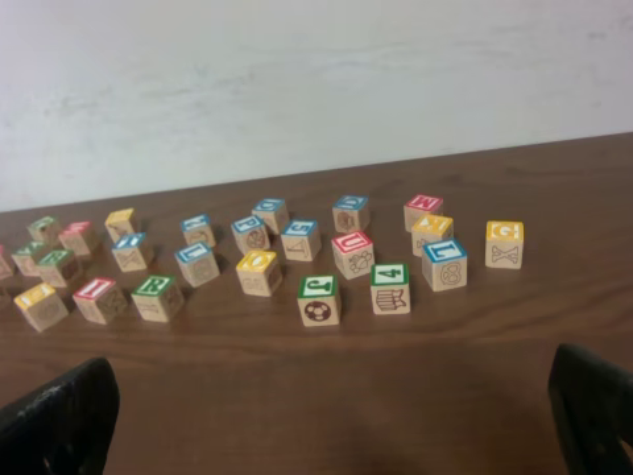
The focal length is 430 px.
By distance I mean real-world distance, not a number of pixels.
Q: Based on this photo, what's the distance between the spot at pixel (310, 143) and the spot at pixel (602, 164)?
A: 36.7 cm
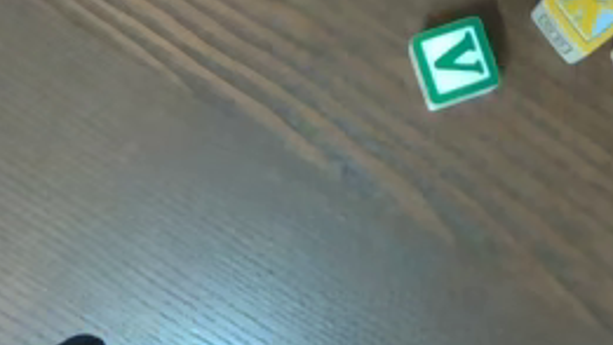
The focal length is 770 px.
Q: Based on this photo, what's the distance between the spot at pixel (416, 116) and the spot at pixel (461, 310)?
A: 8.8 cm
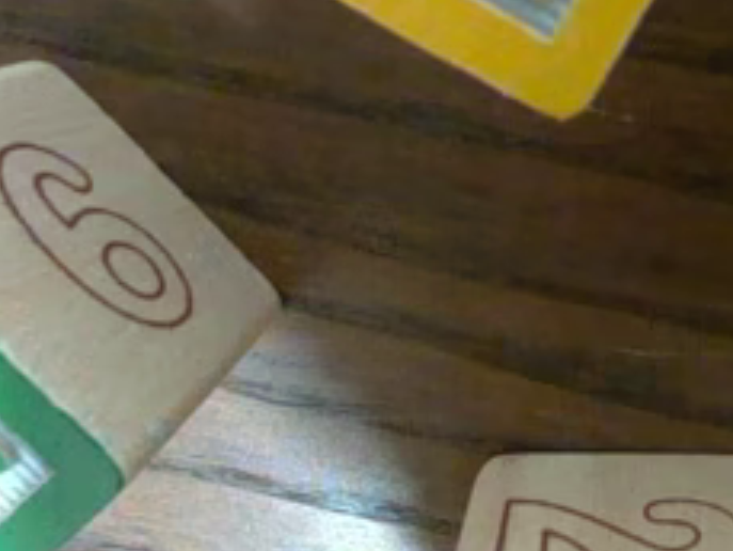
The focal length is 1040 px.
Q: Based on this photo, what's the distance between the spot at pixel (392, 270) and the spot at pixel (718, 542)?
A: 3.7 cm
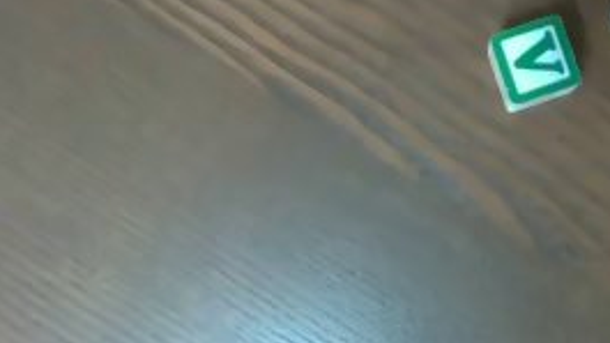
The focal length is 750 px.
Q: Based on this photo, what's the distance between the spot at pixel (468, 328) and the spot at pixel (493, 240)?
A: 4.0 cm
